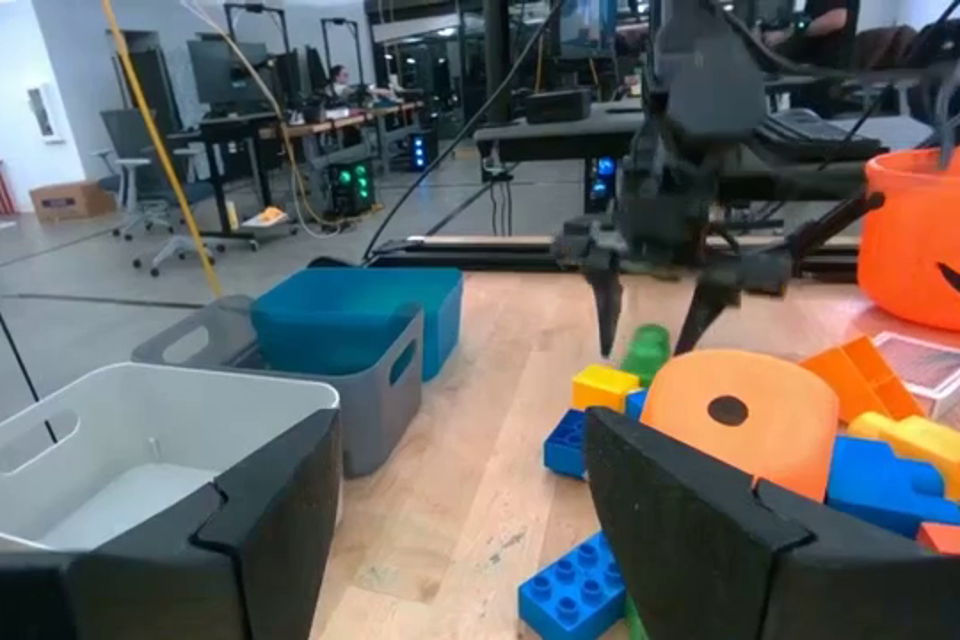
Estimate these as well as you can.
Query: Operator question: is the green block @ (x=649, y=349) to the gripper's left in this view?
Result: no
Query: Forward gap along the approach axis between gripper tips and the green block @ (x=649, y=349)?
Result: 31.1 cm
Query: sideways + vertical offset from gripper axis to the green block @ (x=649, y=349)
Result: right: 17.6 cm, down: 11.2 cm
